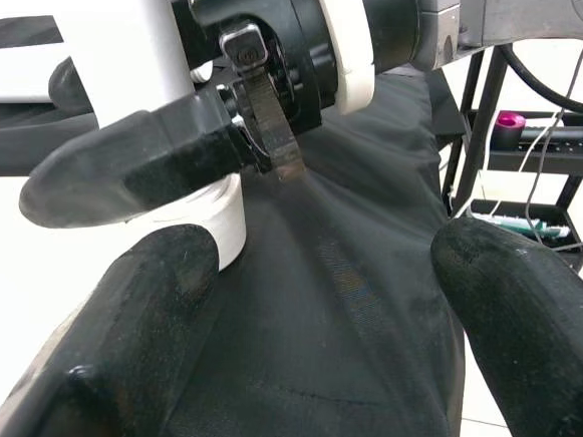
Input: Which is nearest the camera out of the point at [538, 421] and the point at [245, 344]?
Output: point at [538, 421]
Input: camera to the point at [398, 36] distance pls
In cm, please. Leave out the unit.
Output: 11.6
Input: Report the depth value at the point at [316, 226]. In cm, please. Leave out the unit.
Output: 20.2
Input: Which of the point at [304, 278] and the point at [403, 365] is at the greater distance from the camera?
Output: point at [304, 278]
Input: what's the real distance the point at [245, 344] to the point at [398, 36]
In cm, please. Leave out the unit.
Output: 11.7
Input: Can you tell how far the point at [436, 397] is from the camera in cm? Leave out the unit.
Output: 13.6
